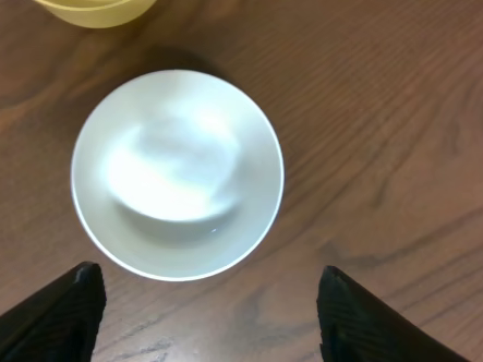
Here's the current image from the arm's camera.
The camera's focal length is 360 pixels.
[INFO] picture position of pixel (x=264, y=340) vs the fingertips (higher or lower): lower
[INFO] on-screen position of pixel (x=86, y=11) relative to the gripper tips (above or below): above
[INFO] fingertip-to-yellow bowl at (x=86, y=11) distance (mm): 182
